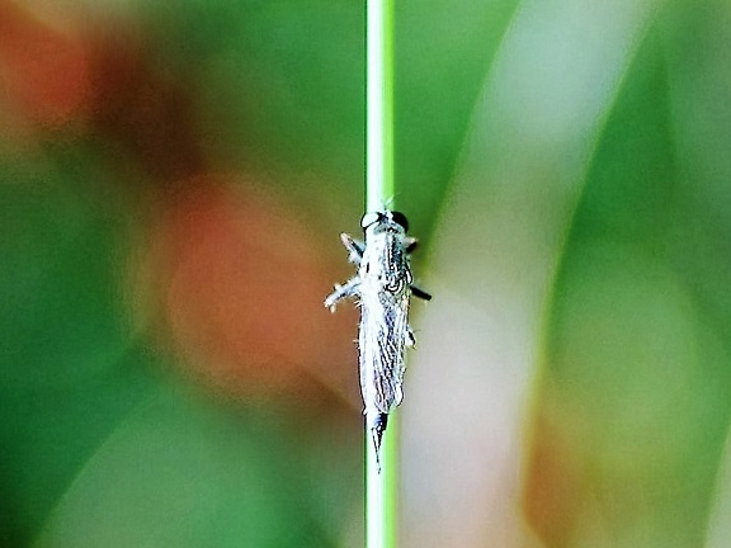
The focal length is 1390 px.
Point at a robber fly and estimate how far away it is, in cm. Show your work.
Position in the image: (380, 313)
Edge pixels: (380, 471), (385, 209)
Size in the image = √((385 − 380)² + (471 − 209)²) = 262 px
True size ≈ 1.6 cm
Depth = focal length × true size / size in the image = 1390 × 1.6 / 262 = 8.5 cm
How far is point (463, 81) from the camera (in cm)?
8.9
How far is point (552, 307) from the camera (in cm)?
9.0
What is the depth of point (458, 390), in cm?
9.0
